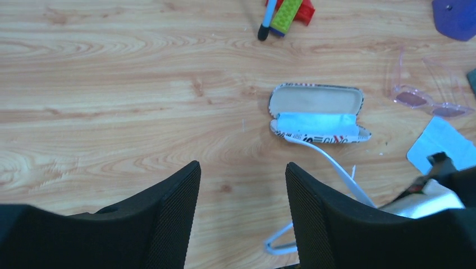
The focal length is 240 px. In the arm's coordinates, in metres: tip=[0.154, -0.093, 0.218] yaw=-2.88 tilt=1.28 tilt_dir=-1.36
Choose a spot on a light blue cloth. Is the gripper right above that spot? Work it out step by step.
Light blue cloth: pixel (334, 124)
Where the gripper would land: (217, 207)
Offset right in the picture ≈ 0.186 m
Offset up in the picture ≈ 0.139 m
Picture right, in the arm's axes = (cos(yaw), sin(yaw)) = (cos(-2.88), sin(-2.88)) = (-0.966, -0.259)
Picture up, in the arm's axes = (-sin(yaw), cos(yaw)) = (0.259, -0.966)
Move = offset right × picture right + offset up × picture up = 0.186 × (-0.966, -0.259) + 0.139 × (0.259, -0.966) = (-0.144, -0.182) m
New position = tip + move = (0.154, -0.093) + (-0.144, -0.182) = (0.010, -0.275) m
Distance to move = √((-0.144)² + (-0.182)²) = 0.232 m
Lined up (within 0.02 m)? 0.232 ≥ 0.02, so no
